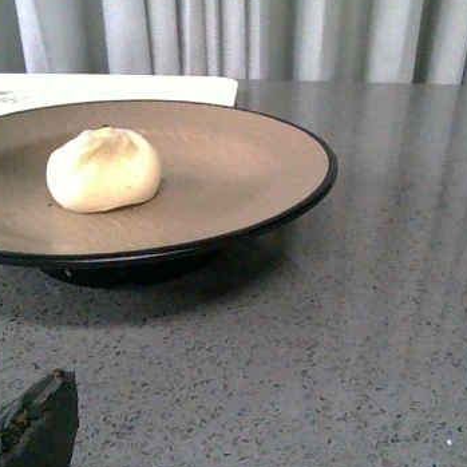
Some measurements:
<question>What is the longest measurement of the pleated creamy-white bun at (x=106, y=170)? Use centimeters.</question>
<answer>I'd say 5.9 centimeters.</answer>
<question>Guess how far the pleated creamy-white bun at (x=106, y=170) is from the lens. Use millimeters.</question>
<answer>The pleated creamy-white bun at (x=106, y=170) sits about 267 millimeters away.</answer>
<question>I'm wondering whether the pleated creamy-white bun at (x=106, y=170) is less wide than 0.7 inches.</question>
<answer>No</answer>
